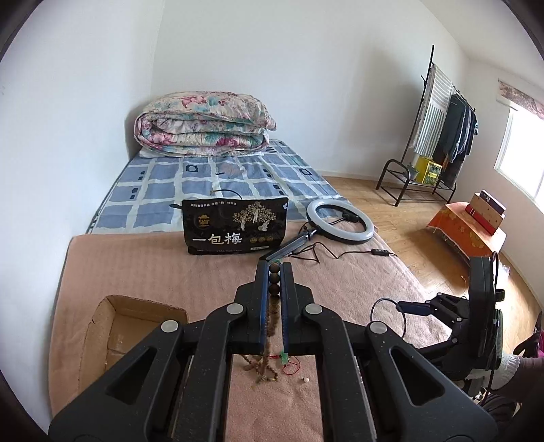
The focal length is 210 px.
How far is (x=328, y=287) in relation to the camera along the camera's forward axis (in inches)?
18.44

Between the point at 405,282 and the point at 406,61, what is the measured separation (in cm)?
224.6

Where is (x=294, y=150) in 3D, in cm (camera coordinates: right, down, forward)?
(19.0, -54.3, 171.5)

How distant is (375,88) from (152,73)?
1873 millimetres

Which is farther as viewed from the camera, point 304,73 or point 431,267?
point 304,73

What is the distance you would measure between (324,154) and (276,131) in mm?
530

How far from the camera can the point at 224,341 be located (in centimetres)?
6.1

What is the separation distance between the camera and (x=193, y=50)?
3.307 feet

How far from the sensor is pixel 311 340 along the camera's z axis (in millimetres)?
66

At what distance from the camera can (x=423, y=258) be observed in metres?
1.165

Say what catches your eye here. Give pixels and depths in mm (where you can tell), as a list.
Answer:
- green-and-red charm (285,358)
- wooden bead strand (274,279)
- cardboard box (112,326): 260 mm

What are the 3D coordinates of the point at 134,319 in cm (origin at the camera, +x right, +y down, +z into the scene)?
(-25.7, 19.6, 29.1)

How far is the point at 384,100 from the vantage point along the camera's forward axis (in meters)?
1.650

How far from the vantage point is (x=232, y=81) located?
123.5cm

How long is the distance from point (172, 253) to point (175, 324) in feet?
1.467

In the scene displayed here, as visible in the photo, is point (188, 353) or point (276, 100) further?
point (276, 100)

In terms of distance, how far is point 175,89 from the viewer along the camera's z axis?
1.132 metres

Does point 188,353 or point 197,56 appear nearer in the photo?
point 188,353
